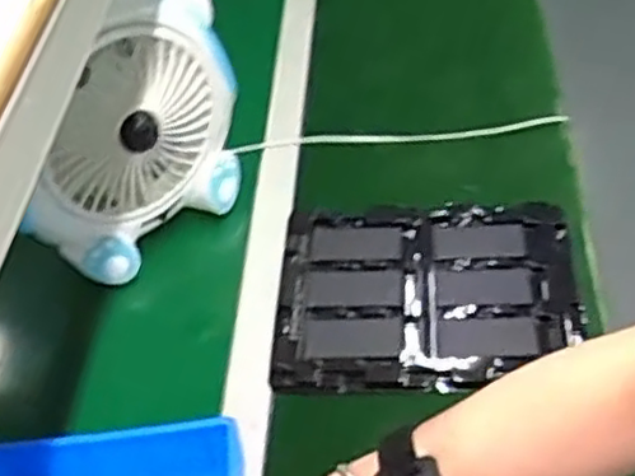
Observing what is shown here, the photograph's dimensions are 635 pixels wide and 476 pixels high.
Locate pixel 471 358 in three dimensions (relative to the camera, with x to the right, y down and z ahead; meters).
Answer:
(0.137, 0.107, 0.776)

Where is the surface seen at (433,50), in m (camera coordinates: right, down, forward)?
(0.184, -0.297, 1.382)

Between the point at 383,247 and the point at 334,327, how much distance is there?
119 mm

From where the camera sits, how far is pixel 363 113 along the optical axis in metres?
1.410

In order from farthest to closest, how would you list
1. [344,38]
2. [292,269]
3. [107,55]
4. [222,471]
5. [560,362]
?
[344,38] > [292,269] > [107,55] > [222,471] > [560,362]

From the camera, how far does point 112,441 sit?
686 mm

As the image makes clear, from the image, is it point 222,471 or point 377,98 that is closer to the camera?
point 222,471

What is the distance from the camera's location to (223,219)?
0.991 metres

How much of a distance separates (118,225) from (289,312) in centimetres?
19.1

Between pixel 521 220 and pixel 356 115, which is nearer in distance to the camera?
pixel 521 220

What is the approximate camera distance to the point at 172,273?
97.8 centimetres

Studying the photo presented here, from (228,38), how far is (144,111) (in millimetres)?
1315

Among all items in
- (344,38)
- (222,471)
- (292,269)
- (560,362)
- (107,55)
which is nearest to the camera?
(560,362)

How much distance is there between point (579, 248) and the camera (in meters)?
0.867

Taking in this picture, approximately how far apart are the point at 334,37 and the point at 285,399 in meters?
0.697

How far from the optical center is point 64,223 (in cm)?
84.8

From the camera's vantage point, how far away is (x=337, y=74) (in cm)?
134.0

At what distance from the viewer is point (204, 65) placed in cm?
88.5

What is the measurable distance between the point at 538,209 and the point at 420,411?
0.882 feet

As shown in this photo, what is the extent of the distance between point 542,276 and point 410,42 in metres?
0.625

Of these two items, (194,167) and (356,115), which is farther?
(356,115)

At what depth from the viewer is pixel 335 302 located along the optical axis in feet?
2.799

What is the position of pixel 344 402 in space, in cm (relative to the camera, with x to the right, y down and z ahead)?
(2.4, 14.6, 77.7)
